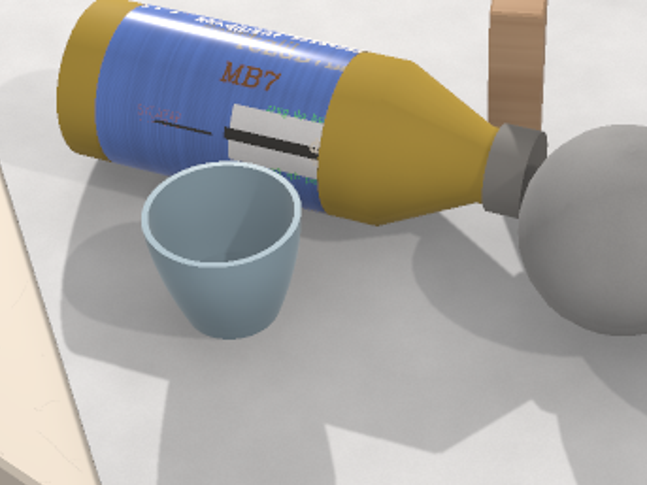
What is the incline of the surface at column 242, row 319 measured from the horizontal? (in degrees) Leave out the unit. 73
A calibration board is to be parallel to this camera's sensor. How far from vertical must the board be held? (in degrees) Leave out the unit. 42
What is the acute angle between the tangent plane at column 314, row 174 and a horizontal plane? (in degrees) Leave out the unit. 82
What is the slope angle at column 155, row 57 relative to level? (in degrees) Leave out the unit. 27
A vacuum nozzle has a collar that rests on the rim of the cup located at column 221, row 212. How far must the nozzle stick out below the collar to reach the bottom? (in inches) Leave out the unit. 1.3
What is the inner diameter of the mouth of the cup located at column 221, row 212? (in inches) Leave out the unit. 1.8
